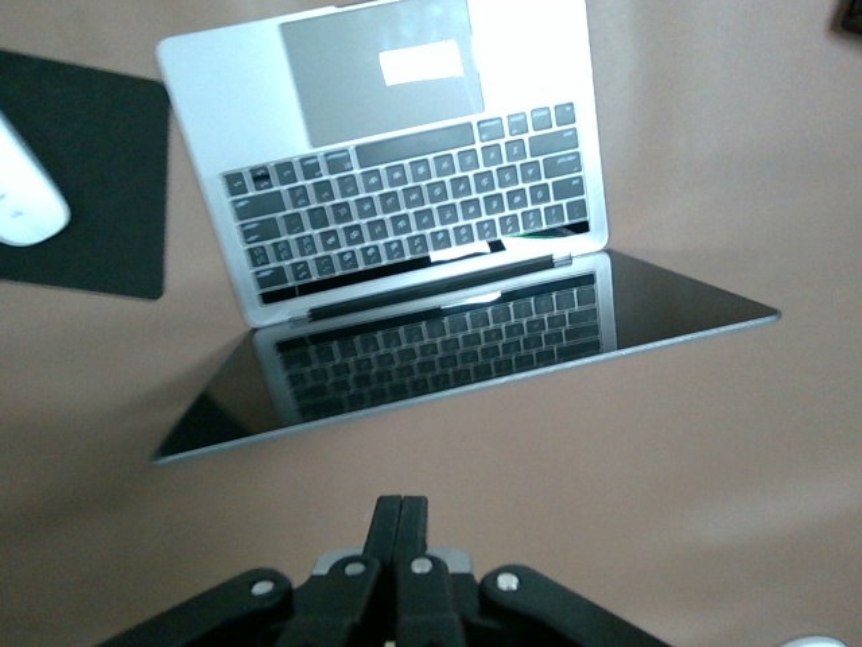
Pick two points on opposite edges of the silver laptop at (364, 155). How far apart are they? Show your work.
Real size ≈ 30.0 cm
Edge pixels: (202, 187), (594, 111)
Size in pixels = √((594 - 202)² + (187 - 111)²) = 399 px
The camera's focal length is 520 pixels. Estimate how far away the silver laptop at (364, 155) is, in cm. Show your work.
Distance = focal length · real size / size in pixels = 520 · 30.0 / 399 = 39.1 cm
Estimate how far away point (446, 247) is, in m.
0.42
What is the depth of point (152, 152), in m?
0.38
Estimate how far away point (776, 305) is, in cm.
47.1
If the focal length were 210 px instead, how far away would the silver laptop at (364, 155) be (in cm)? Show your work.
Distance = focal length · real size / size in pixels = 210 · 30.0 / 399 = 15.8 cm
